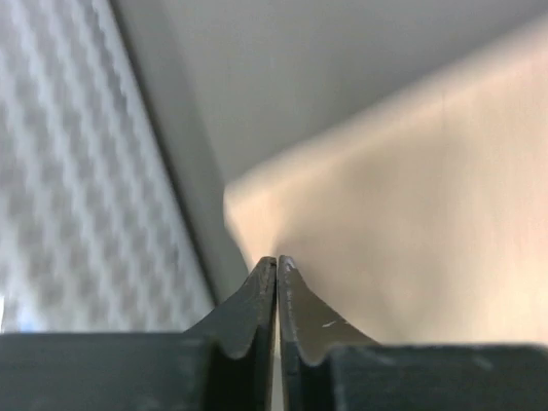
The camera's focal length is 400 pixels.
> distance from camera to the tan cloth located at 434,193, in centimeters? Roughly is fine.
13 centimeters
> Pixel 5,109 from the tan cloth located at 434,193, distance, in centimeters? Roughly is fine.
14 centimeters
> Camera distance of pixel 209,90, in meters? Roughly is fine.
0.17 meters
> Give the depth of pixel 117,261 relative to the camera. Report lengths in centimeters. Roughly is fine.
15 centimeters
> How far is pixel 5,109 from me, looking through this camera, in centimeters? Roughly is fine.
13 centimeters
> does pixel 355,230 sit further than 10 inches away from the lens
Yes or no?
no
